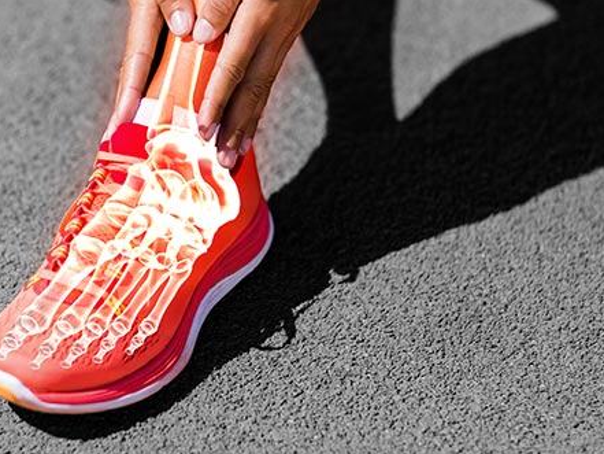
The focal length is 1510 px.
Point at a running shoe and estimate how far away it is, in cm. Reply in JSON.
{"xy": [128, 275], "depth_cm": 100.3}
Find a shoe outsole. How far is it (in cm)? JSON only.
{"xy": [122, 401], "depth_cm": 98.6}
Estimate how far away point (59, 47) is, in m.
1.282
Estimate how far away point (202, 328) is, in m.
1.045
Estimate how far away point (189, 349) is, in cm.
101.5
